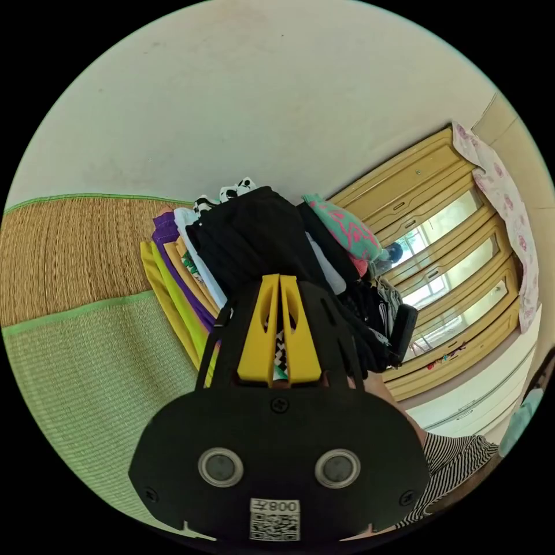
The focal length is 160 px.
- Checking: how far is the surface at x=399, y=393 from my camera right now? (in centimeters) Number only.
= 97.5
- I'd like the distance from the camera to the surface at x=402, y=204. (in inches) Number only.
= 33.7
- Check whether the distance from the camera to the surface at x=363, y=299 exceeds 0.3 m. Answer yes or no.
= yes
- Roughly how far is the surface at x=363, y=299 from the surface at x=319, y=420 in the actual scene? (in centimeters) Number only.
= 67.4
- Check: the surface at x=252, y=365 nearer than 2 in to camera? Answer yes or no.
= no
